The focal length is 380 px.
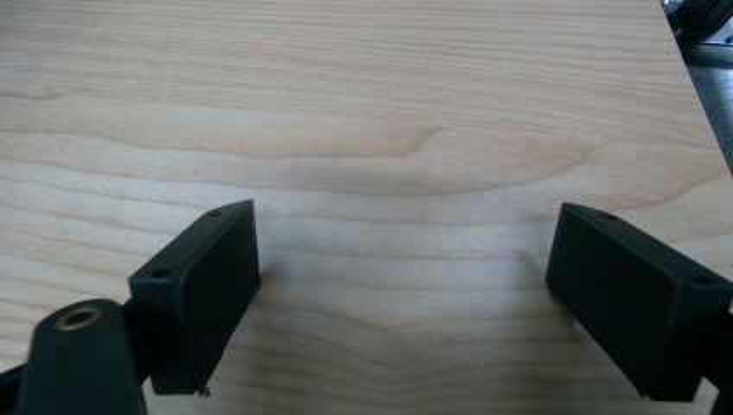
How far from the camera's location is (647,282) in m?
0.070

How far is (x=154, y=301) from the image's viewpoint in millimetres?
64

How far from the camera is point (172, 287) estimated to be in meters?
0.063

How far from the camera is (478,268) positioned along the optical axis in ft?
0.443

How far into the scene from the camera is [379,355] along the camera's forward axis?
123 millimetres

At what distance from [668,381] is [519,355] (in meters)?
0.057

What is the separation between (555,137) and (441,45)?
2.73 inches

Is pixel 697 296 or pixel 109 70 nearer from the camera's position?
pixel 697 296

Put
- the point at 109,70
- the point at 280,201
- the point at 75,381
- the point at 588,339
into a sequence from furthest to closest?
the point at 109,70
the point at 280,201
the point at 588,339
the point at 75,381

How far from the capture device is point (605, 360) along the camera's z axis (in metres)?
0.120

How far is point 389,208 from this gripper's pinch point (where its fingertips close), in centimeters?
3.4

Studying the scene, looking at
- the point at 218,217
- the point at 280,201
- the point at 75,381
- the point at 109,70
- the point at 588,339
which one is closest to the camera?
the point at 75,381

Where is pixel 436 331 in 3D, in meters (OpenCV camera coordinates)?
(0.024, 0.042, 0.126)

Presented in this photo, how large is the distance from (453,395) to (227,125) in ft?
0.449

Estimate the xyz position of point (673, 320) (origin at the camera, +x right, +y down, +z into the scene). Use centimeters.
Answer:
(5.4, 2.0, 6.5)

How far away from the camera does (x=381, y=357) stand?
12.3 centimetres

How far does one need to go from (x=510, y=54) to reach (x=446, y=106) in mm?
46

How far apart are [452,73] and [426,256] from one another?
0.090 meters

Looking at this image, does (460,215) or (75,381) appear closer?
(75,381)

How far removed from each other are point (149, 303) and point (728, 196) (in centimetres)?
19.6

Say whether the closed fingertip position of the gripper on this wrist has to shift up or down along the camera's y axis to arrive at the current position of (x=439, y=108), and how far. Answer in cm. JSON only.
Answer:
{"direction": "up", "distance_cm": 5.0}

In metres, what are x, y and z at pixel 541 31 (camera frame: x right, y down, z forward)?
(0.087, -0.086, 0.184)

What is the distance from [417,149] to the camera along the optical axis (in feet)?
0.513

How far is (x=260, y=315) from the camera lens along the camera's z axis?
12.9 centimetres

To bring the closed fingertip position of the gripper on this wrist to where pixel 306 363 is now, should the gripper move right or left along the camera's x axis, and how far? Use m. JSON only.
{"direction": "left", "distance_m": 0.028}

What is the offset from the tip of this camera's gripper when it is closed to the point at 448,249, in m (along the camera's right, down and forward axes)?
(0.022, 0.009, 0.026)

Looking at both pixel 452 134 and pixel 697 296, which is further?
pixel 452 134
